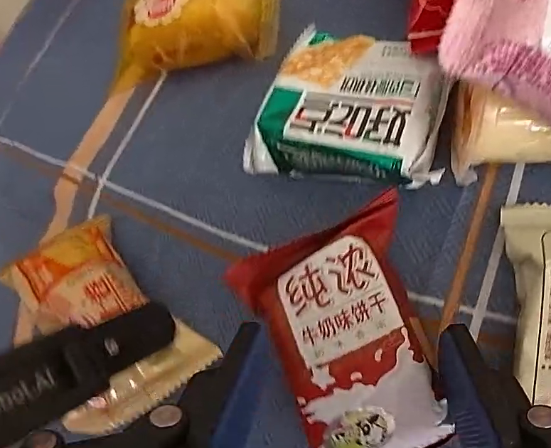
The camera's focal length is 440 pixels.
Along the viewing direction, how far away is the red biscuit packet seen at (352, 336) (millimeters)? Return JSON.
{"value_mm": 118}
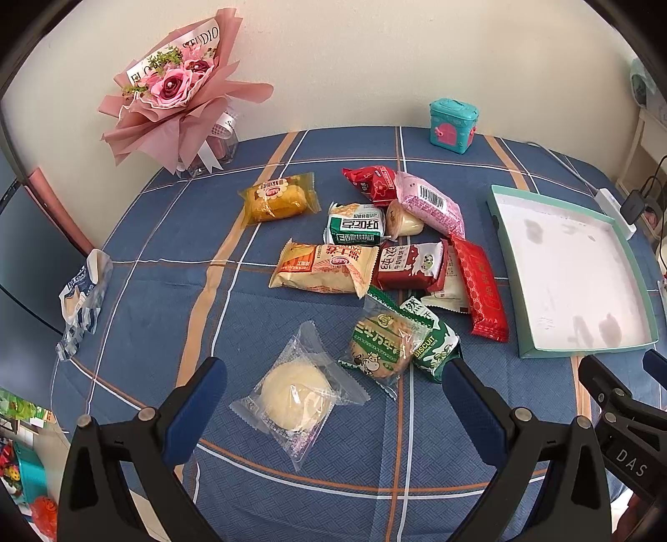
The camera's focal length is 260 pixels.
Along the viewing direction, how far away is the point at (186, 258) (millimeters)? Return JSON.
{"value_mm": 326}
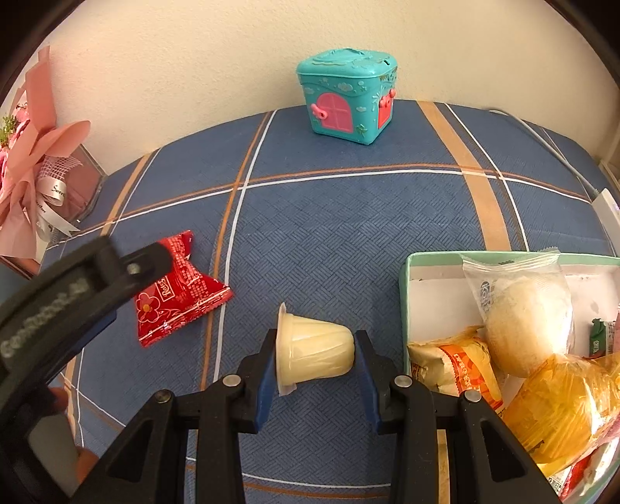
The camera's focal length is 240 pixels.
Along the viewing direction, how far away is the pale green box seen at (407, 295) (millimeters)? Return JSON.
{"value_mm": 108}
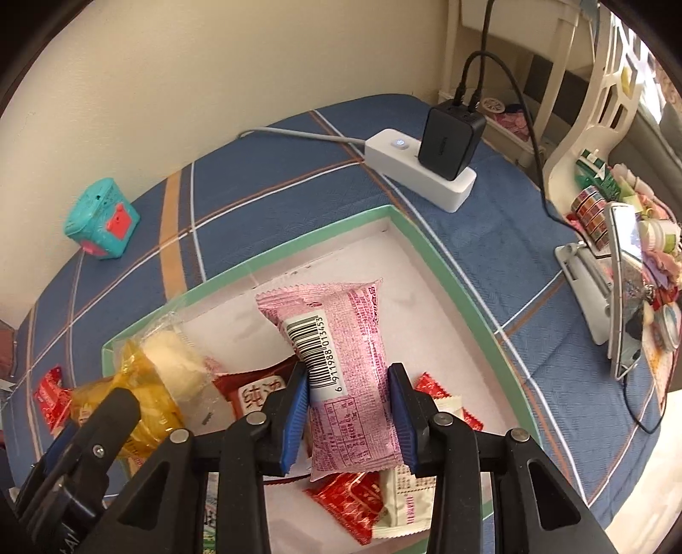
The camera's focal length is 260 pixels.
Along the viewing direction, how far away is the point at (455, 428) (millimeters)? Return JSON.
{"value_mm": 69}
